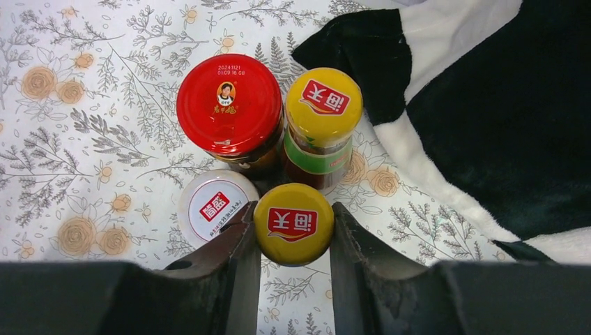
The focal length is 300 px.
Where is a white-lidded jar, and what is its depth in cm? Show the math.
Location: (220, 191)
Endpoints: (180, 228), (242, 175)
Size in the image = √((242 − 180)² + (228 − 175)²) = 82 px
Actual size ≈ 5.7 cm
Distance = focal length × actual size / size in the image = 300 × 5.7 / 82 = 20.9 cm
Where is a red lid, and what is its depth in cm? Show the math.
Location: (228, 100)
Endpoints: (185, 133), (272, 75)
Size in the image = √((272 − 185)² + (133 − 75)²) = 105 px
Actual size ≈ 6.4 cm
Distance = focal length × actual size / size in the image = 300 × 6.4 / 105 = 18.3 cm
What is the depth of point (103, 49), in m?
0.344
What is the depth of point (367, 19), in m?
0.321
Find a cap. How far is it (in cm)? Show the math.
Location: (294, 216)
Endpoints: (294, 183), (294, 265)
Size in the image = 265 − 183 = 82 px
Actual size ≈ 3.2 cm
Distance = focal length × actual size / size in the image = 300 × 3.2 / 82 = 11.7 cm
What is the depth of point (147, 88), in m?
0.335
